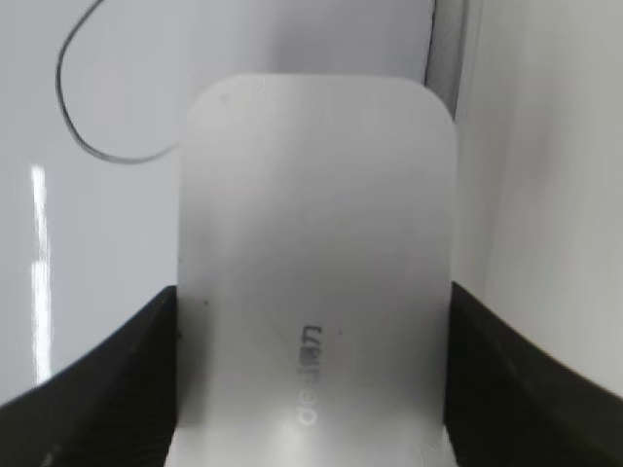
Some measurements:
How far is point (207, 291) located from point (266, 59)? (in centimetres)
13 cm
what's the real distance point (50, 402) to the eraser at (316, 273)
(in centimetres)
5 cm
Can you tell me whether point (48, 75) or the eraser at (316, 273) is closer to the camera?
the eraser at (316, 273)
Checking: how far is point (50, 402) from my camera right now? (in centimetres)
7 cm
Report the point-to-point distance between point (341, 123) and point (155, 262). (in centimetres)
14 cm
Point (266, 59) or point (341, 123), farther from camera?
point (266, 59)
Point (162, 151) is how far from the camera? (in centimetres)
21 cm
